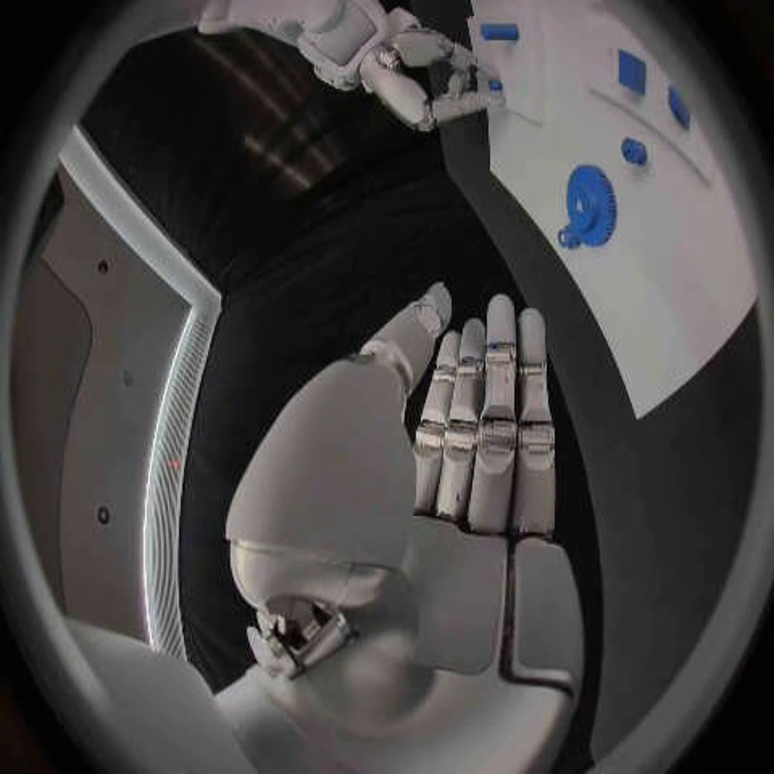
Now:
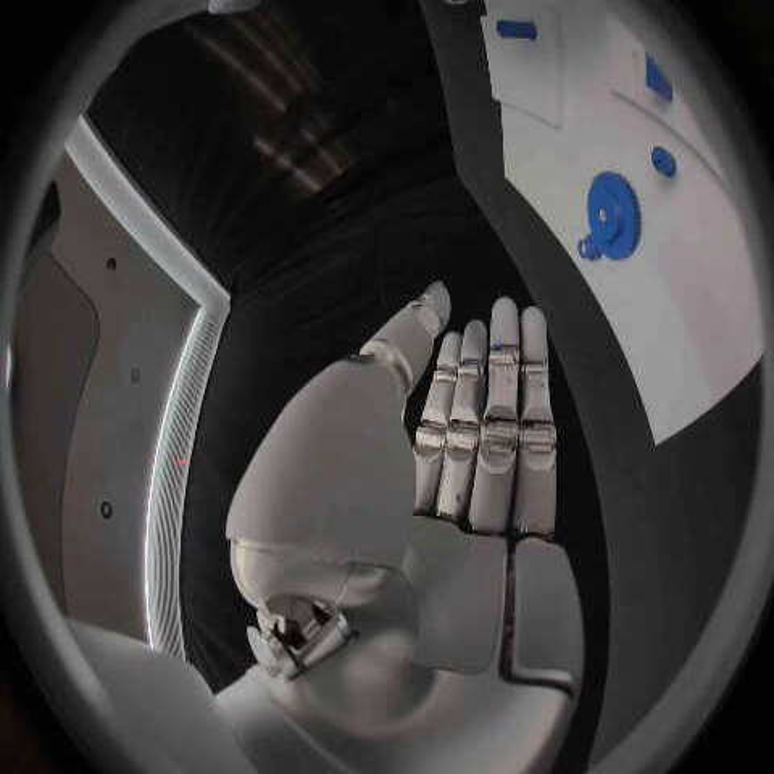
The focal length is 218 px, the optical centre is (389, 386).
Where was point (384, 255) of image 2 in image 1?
[375, 251]
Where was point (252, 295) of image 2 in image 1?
[243, 294]
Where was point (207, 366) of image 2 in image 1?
[200, 367]
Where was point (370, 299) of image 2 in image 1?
[361, 294]
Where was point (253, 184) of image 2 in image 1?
[244, 183]
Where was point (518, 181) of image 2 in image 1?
[503, 176]
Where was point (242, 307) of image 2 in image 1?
[234, 305]
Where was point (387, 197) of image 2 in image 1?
[378, 193]
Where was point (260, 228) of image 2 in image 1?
[251, 226]
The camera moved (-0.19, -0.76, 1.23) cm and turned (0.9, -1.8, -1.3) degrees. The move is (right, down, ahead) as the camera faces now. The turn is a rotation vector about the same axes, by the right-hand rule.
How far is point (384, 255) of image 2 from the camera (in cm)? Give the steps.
Same point in image 1: (375, 251)
Lens distortion: too large to triangulate
Estimated depth ≈ 111.2 cm
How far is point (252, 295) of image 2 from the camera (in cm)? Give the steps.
Same point in image 1: (243, 294)
Lens distortion: too large to triangulate
Estimated depth ≈ 145.5 cm
